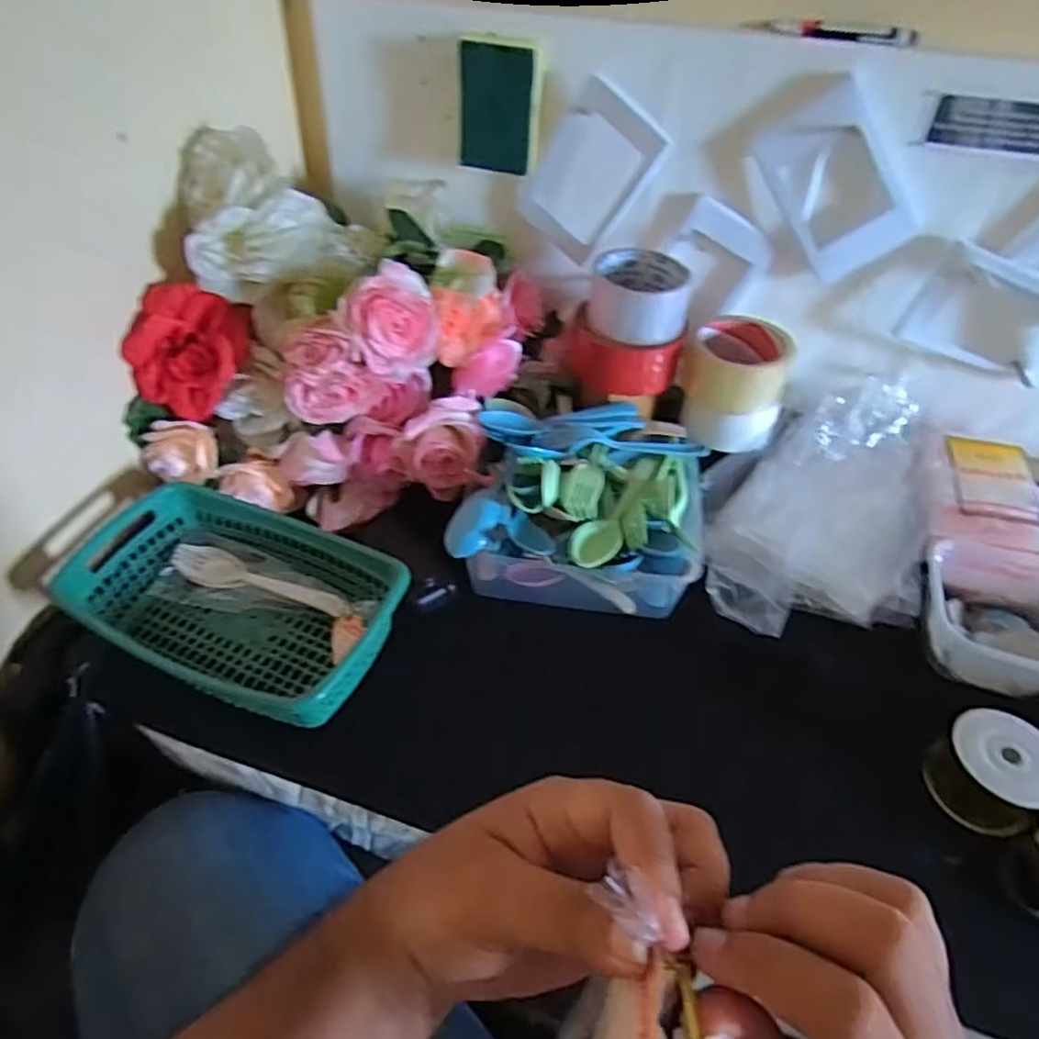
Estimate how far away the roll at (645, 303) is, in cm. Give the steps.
Opposite edges: (587, 297), (691, 297)
True span ≈ 9.5 cm
Span in pixels = 691 - 587 = 104 px
Focal length ≈ 690 px
Depth = focal length · true span / span in pixels = 690 · 9.5 / 104 = 63.0 cm
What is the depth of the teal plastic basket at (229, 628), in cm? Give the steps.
Opposite edges: (81, 543), (376, 661)
True span ≈ 25.2 cm
Span in pixels = √((376 - 81)² + (661 - 543)²) = 318 px
Depth = focal length · true span / span in pixels = 690 · 25.2 / 318 = 54.7 cm
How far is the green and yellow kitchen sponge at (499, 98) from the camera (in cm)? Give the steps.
Opposite edges: (499, 39), (499, 173)
True span ≈ 12.0 cm
Span in pixels = 173 - 39 = 134 px
Depth = focal length · true span / span in pixels = 690 · 12.0 / 134 = 61.8 cm
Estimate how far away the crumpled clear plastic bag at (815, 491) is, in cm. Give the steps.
Opposite edges: (871, 377), (869, 627)
True span ≈ 22.6 cm
Span in pixels = √((871 - 869)² + (627 - 377)²) = 250 px
Depth = focal length · true span / span in pixels = 690 · 22.6 / 250 = 62.4 cm
